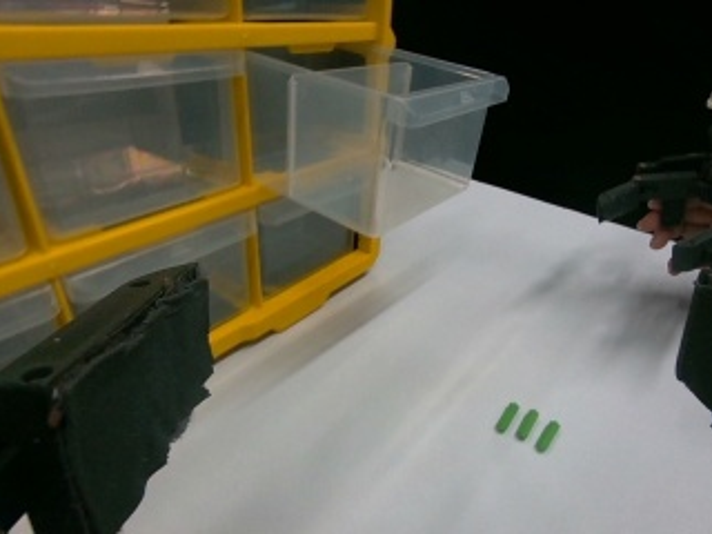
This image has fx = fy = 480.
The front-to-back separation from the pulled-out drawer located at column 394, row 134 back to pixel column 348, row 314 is 16.5cm.
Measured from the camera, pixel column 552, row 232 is 55.3cm away.
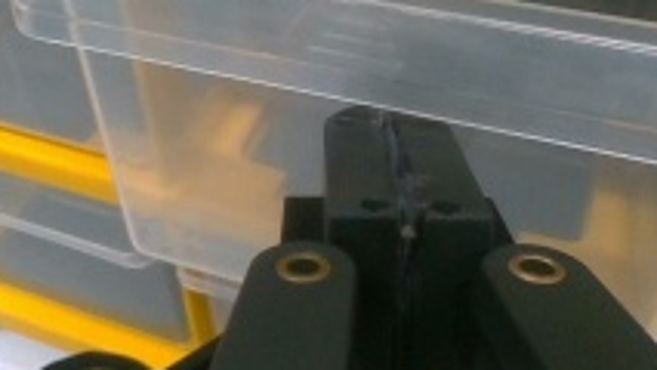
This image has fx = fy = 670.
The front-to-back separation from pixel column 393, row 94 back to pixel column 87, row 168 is 9.8cm.
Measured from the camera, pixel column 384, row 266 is 8.2cm away.
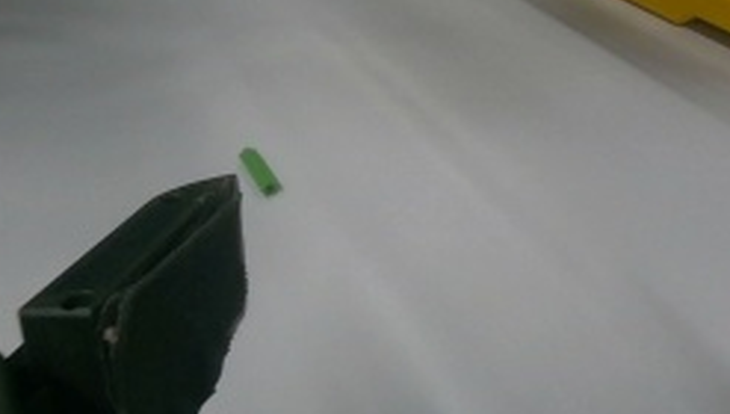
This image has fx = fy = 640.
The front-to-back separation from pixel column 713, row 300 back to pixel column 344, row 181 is 5.8cm.
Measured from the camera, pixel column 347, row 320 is 19.3cm away.
